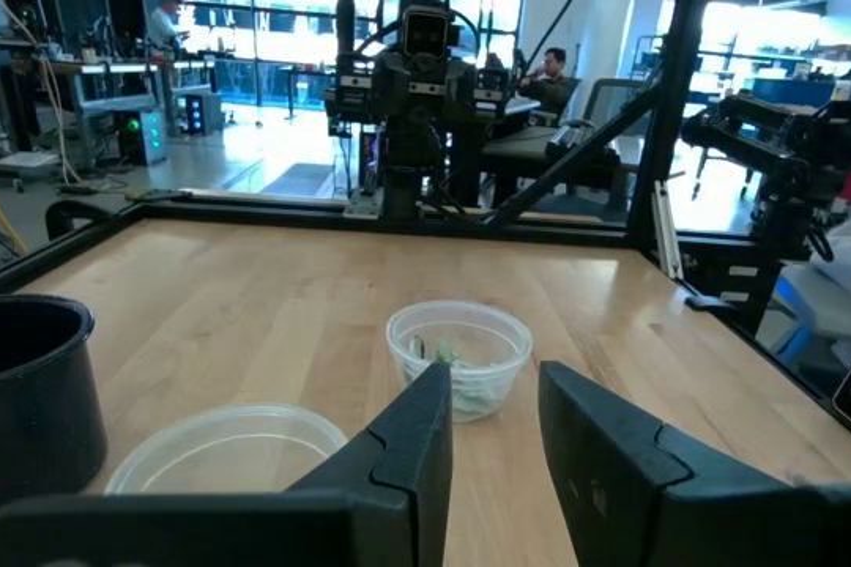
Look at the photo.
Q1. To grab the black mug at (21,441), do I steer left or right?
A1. left

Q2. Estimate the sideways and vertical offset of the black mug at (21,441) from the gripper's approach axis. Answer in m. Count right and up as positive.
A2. -0.217, -0.099

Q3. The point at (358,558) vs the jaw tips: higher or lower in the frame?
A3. lower

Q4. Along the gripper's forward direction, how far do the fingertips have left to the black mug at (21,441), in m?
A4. 0.109

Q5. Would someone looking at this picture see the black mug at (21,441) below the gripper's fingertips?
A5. yes

